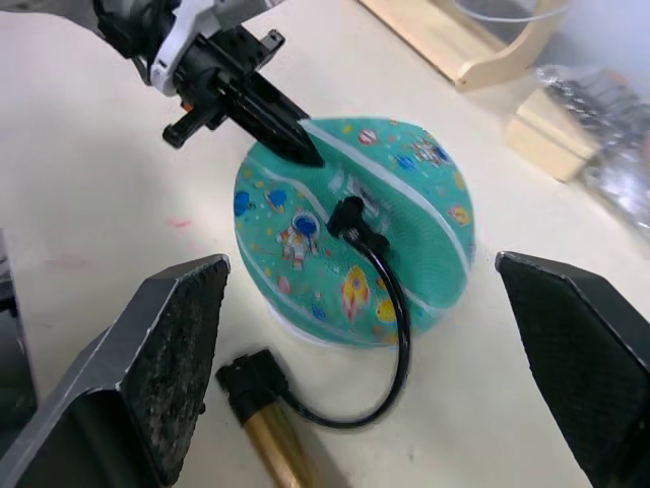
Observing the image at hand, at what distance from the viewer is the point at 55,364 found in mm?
265

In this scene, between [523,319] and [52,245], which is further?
[52,245]

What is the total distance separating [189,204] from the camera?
1.192 ft

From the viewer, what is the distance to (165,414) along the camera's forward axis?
66mm

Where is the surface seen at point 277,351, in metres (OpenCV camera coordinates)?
(-0.034, 0.084, 0.301)

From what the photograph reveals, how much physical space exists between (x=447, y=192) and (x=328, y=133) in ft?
0.272

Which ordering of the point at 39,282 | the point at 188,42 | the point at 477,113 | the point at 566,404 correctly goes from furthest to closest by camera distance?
the point at 477,113, the point at 39,282, the point at 188,42, the point at 566,404

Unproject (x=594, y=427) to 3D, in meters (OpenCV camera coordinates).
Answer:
(0.047, 0.032, 0.067)

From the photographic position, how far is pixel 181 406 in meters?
0.072

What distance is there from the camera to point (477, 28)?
650 millimetres

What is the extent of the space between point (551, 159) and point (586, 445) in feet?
1.646

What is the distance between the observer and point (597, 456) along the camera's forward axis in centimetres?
6.7

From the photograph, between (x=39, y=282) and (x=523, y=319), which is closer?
(x=523, y=319)

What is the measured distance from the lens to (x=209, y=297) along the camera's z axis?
0.089 metres

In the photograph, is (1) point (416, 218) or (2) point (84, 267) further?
(2) point (84, 267)

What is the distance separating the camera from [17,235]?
315 millimetres

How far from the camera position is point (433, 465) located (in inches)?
10.71

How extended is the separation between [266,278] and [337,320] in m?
0.053

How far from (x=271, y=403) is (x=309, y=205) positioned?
0.429ft

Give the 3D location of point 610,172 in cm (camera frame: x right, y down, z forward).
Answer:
(35.5, -8.5, 47.7)

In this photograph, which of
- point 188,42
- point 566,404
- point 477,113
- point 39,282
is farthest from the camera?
point 477,113

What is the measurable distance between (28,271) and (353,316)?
25.3cm

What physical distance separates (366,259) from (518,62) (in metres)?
0.529
